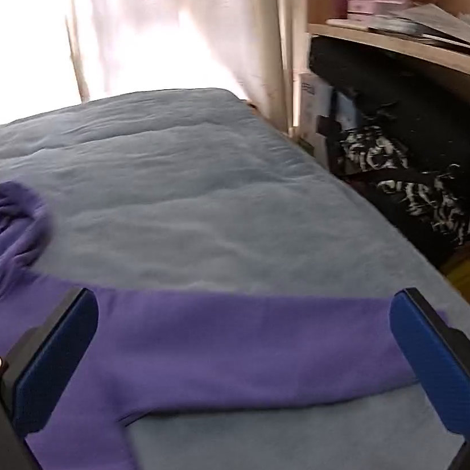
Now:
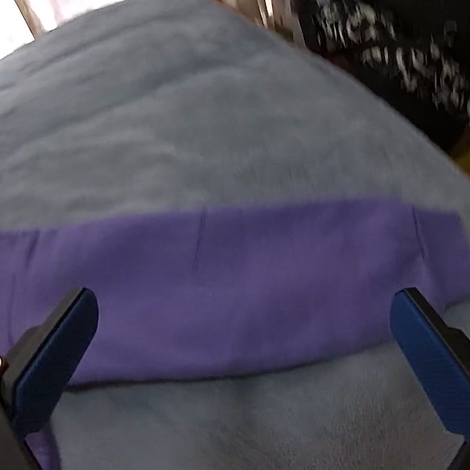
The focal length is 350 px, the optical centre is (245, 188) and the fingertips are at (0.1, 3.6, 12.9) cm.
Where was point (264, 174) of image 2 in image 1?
[310, 275]
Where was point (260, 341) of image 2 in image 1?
[314, 385]
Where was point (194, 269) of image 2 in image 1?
[261, 336]
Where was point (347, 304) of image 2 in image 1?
[372, 365]
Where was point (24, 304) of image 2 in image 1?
[106, 348]
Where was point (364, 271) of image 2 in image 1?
[382, 347]
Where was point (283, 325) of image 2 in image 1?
[329, 375]
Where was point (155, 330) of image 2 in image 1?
[233, 374]
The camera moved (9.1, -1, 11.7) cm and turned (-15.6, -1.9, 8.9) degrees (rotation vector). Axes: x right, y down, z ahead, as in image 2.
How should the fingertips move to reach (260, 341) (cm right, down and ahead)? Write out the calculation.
In image 1: (314, 385)
Lens distortion: too large to triangulate
Estimated depth ≈ 22.0 cm
Right of the camera ≈ 1.1 cm
Down from the camera ≈ 10.3 cm
From the fingertips = (right, down, depth) − fingertips = (1.1, 10.3, 22.0) − (0.1, 3.6, 12.9) = (1.0, 6.7, 9.1) cm
Is that point where the fingertips would close? no
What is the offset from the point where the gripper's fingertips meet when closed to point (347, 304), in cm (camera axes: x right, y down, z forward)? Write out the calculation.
In image 1: (372, 365)
Lens distortion: too large to triangulate
Estimated depth ≈ 22.8 cm
Right of the camera ≈ 7.2 cm
Down from the camera ≈ 8.2 cm
From the fingertips = (right, down, depth) − fingertips = (7.2, 8.2, 22.8) − (0.1, 3.6, 12.9) = (7.1, 4.6, 9.9) cm
Is that point where the fingertips would close? no
